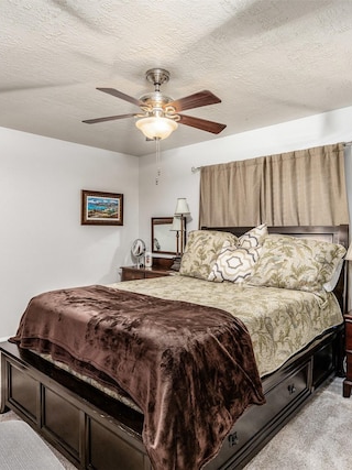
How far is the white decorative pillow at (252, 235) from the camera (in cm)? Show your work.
Edges: (238, 246), (267, 227)
True size ≈ 35.7 cm
Apparent size = √((267 − 238)² + (246 − 227)²) = 35 px
Focal length ≈ 350 px
Distance = focal length × true size / apparent size = 350 × 35.7 / 35 = 357.0 cm
